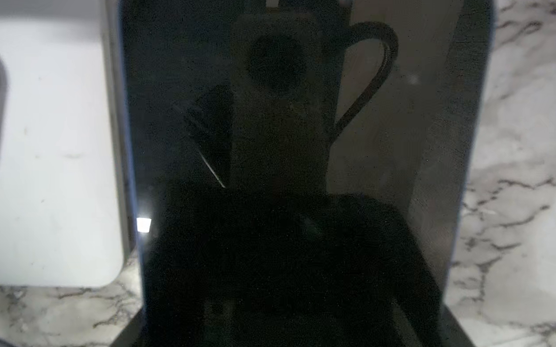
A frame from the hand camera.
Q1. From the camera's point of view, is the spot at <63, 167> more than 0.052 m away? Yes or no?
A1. yes

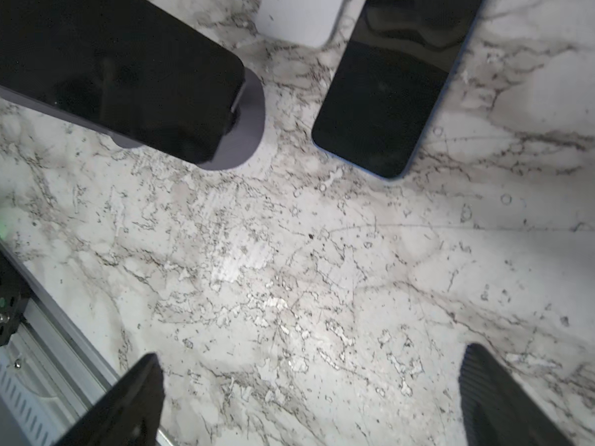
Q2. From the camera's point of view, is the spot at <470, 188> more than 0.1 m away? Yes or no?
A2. yes

